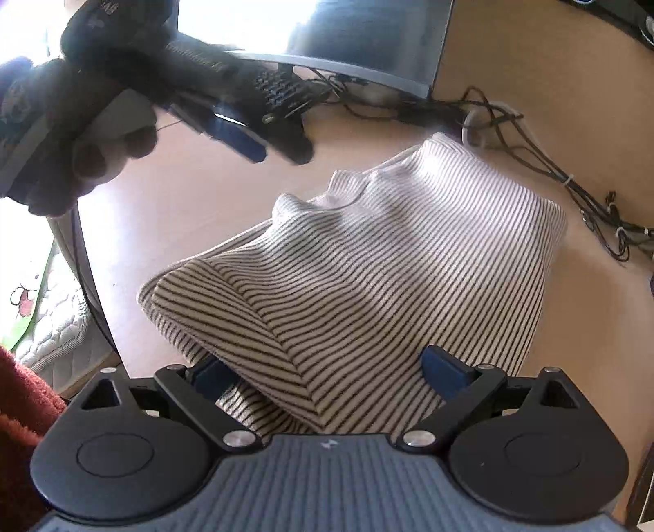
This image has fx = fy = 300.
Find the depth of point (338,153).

About 33.3 cm

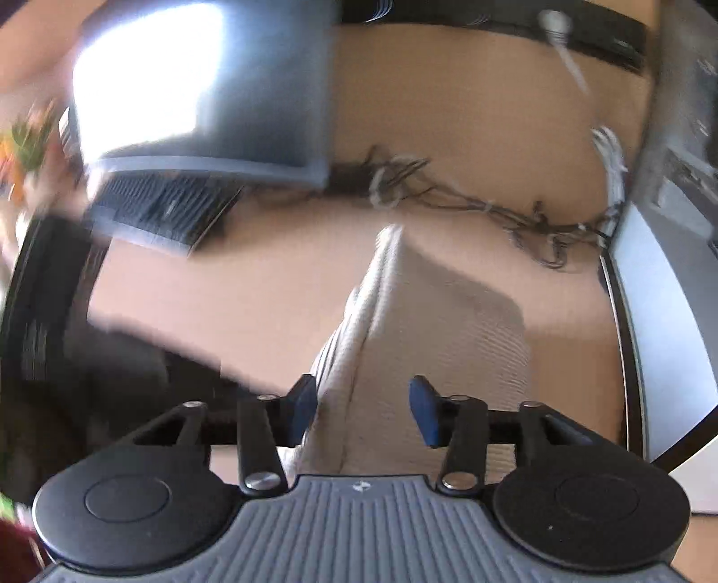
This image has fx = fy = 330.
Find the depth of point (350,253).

About 41.1 cm

